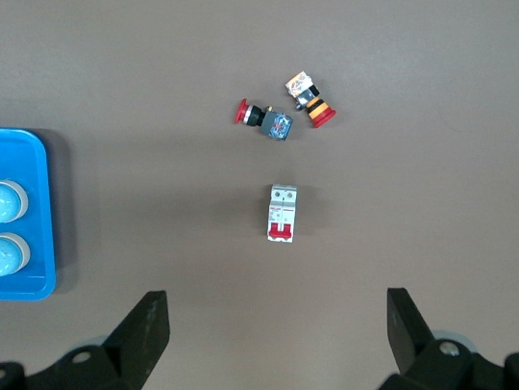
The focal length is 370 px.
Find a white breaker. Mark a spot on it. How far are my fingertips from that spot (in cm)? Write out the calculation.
Where the fingertips would meet: pixel (277, 296), depth ≈ 16.4 cm
White breaker: pixel (282, 216), depth ≈ 50.7 cm
Forward = object depth − fingertip depth = 50.7 − 16.4 = 34.3 cm
Right of the fingertips ≈ -1.6 cm
Down from the fingertips ≈ 1.6 cm
Distance = √(forward² + right² + down²) = √(34.3² + (-1.6)² + 1.6²) = 34.4 cm
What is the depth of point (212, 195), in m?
0.567
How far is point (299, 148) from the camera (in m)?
0.556
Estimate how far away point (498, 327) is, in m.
0.607
